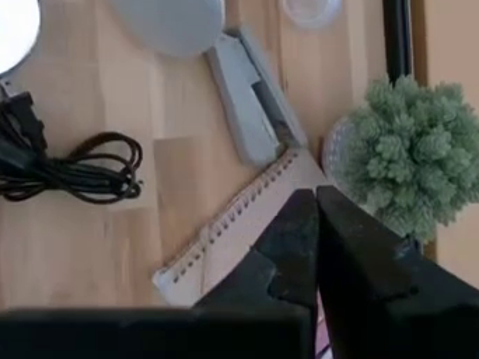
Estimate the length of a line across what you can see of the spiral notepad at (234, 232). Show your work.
Actual span ≈ 17.9 cm
Edges: (164, 296), (314, 160)
Span in the image = √((314 − 164)² + (296 − 160)²) = 202 px
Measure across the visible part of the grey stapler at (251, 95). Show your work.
Actual span ≈ 5.0 cm
Edges: (225, 109), (277, 82)
Span in the image = √((277 − 225)² + (109 − 82)²) = 59 px
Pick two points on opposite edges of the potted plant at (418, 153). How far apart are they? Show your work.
Actual span ≈ 12.4 cm
Edges: (364, 105), (473, 202)
Span in the image = √((473 − 364)² + (202 − 105)²) = 146 px
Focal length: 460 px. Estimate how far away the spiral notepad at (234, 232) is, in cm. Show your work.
Distance = focal length × actual span ÷ span in the image = 460 × 17.9 ÷ 202 = 40.8 cm
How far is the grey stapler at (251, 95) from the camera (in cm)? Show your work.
Distance = focal length × actual span ÷ span in the image = 460 × 5.0 ÷ 59 = 39.0 cm
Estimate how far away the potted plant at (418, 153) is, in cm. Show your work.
Distance = focal length × actual span ÷ span in the image = 460 × 12.4 ÷ 146 = 39.1 cm
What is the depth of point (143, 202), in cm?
36.6
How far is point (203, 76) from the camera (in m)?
0.394
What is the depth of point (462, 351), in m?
0.040
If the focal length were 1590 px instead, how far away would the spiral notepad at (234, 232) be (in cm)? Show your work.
Distance = focal length × actual span ÷ span in the image = 1590 × 17.9 ÷ 202 = 140.9 cm
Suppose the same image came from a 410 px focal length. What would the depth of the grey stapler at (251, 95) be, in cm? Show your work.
Distance = focal length × actual span ÷ span in the image = 410 × 5.0 ÷ 59 = 34.7 cm
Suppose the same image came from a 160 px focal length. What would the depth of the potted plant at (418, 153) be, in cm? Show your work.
Distance = focal length × actual span ÷ span in the image = 160 × 12.4 ÷ 146 = 13.6 cm
